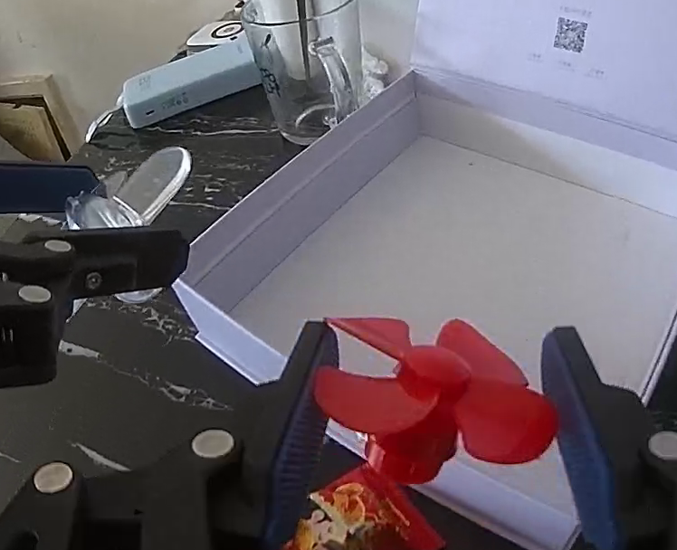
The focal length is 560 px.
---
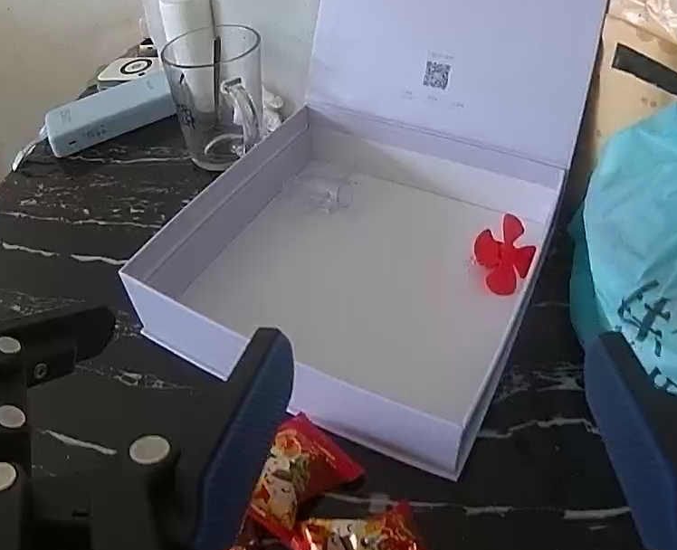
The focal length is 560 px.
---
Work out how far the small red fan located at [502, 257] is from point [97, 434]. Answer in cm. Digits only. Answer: 28.7
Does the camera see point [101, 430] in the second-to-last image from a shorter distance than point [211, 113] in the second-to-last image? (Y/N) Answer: Y
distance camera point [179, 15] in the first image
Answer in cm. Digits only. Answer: 71.4
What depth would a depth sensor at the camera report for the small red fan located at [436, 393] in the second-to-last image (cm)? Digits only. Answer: 10.3
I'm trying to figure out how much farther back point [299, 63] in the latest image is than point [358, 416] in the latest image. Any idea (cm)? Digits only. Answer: 17.9
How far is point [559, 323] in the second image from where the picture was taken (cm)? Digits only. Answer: 35.0
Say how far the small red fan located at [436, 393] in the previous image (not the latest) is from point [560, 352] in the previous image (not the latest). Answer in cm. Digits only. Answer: 2.5
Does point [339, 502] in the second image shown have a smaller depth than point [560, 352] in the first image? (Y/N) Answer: N
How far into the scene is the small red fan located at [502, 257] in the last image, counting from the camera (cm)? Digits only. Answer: 36.1
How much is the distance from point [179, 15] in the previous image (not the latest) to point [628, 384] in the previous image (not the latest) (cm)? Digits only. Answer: 73.4
